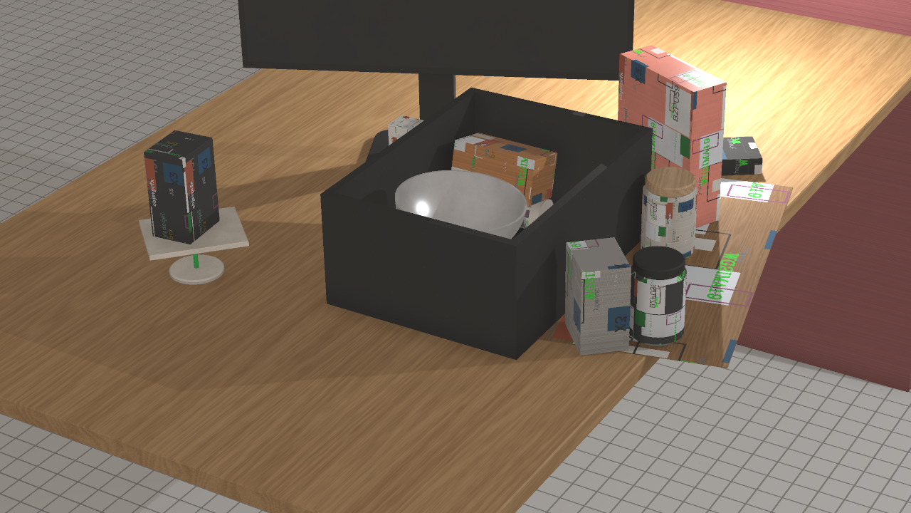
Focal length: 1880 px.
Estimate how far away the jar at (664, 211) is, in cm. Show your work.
Physical size ~ 7.6 cm
Endpoints: (642, 210), (696, 213)
Apparent size = sqrt((696 - 642)**2 + (213 - 210)**2) = 54 px
Depth = focal length * physical size / apparent size = 1880 * 7.6 / 54 = 264.6 cm
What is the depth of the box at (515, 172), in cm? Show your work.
Physical size ~ 14.9 cm
Endpoints: (453, 156), (553, 182)
Apparent size = sqrt((553 - 453)**2 + (182 - 156)**2) = 103 px
Depth = focal length * physical size / apparent size = 1880 * 14.9 / 103 = 272.0 cm
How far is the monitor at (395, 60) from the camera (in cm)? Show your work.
Physical size ~ 58.6 cm
Endpoints: (243, 60), (618, 60)
Apparent size = 618 - 243 = 375 px
Depth = focal length * physical size / apparent size = 1880 * 58.6 / 375 = 293.8 cm
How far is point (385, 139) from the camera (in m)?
3.035
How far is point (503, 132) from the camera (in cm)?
280.4
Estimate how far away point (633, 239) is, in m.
2.714
